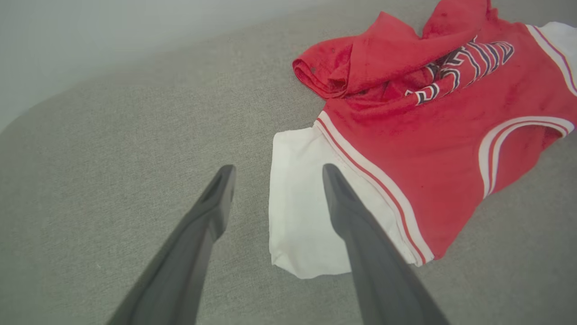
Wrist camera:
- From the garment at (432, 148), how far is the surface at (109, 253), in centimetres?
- About 33.6 cm, straight-line.
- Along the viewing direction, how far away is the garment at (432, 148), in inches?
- It's 8.5 in away.
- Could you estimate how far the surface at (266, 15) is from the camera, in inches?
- Estimated at 19.6 in.
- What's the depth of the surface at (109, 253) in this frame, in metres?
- It's roughly 0.211 m from the lens.
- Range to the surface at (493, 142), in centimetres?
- 21.2 cm from the camera.
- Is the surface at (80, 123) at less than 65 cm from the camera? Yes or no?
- Yes
